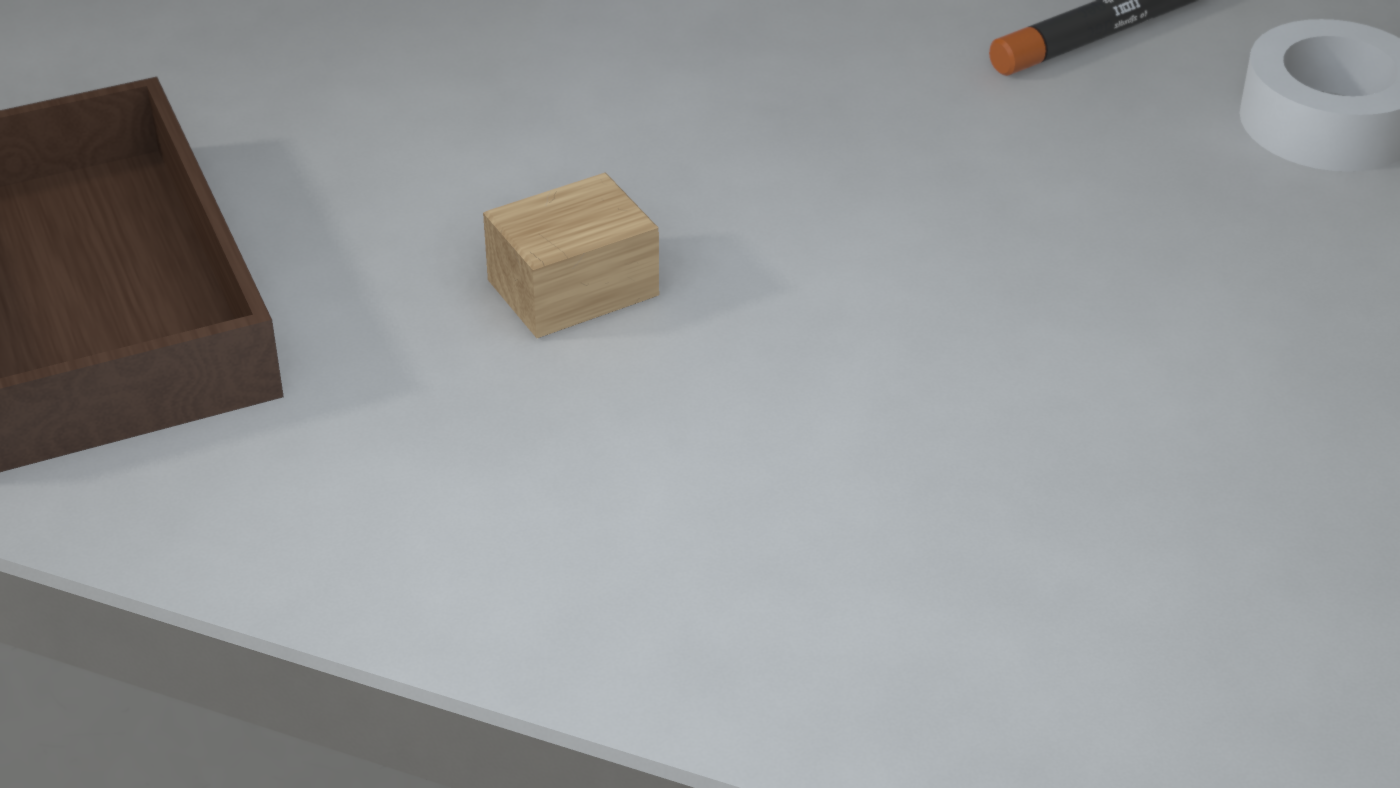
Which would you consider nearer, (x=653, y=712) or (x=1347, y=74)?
(x=653, y=712)

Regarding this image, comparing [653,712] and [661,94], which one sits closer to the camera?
[653,712]

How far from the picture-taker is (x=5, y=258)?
0.60 metres

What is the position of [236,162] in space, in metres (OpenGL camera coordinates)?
(-0.131, 0.065, -0.642)

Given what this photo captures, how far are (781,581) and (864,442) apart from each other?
52 mm

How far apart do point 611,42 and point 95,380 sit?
0.718 feet

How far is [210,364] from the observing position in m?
0.55

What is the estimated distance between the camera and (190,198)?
603mm

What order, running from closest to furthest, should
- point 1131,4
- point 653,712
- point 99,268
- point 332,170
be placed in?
point 653,712 → point 99,268 → point 332,170 → point 1131,4

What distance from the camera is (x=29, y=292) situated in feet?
1.94

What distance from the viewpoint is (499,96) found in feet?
2.19

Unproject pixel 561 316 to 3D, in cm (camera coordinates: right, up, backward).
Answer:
(-3.5, 2.0, -58.1)

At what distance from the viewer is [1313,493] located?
540mm

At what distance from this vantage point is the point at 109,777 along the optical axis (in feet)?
4.65

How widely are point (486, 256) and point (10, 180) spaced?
14.0 centimetres

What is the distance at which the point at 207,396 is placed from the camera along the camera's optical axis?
1.820 ft

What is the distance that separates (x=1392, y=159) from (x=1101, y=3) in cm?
10.1

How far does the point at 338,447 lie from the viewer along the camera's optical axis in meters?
0.55

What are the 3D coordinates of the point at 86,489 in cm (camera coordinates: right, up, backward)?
(-14.5, -2.3, -53.9)

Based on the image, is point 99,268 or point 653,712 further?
point 99,268

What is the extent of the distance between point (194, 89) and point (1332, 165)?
1.081ft

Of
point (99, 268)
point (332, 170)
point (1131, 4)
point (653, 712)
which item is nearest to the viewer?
point (653, 712)

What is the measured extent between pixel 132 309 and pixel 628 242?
12.9 cm
